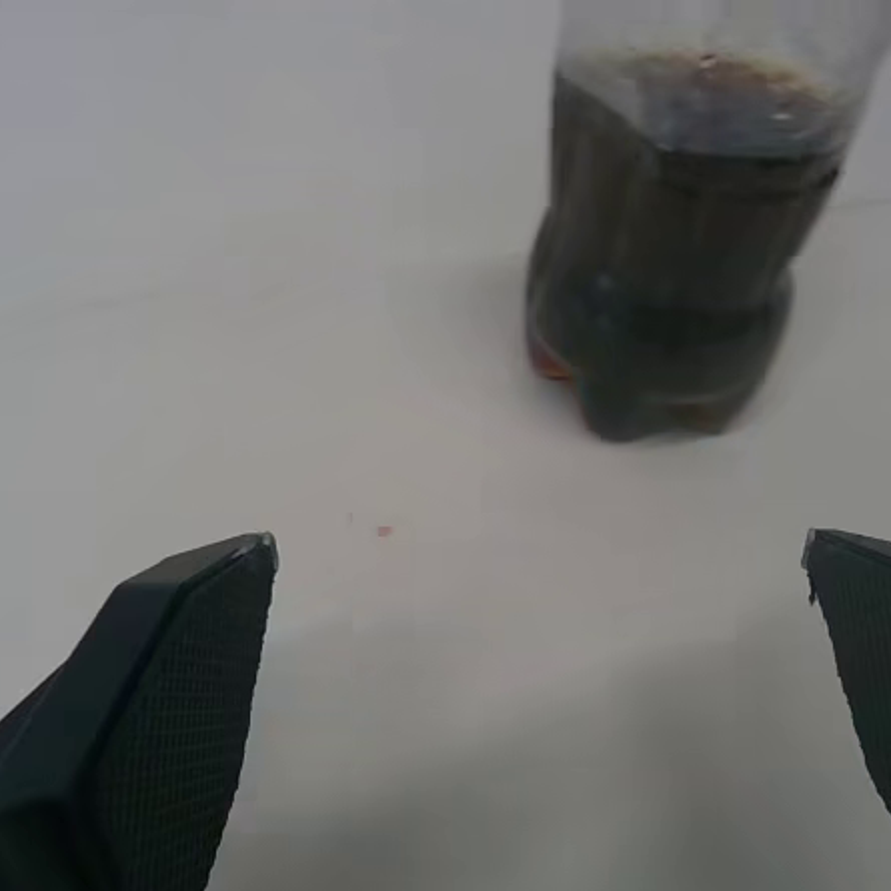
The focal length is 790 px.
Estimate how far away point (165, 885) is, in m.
0.07
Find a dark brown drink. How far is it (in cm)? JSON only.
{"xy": [687, 199], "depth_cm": 14.2}
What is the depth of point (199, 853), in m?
0.07
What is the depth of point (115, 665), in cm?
6.6
